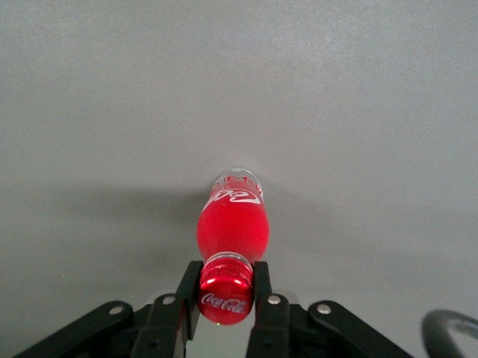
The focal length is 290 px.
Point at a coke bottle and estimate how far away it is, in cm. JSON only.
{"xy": [233, 224], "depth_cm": 16.3}
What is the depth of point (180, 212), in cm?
30.9
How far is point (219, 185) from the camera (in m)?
0.234
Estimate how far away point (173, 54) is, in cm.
27.4
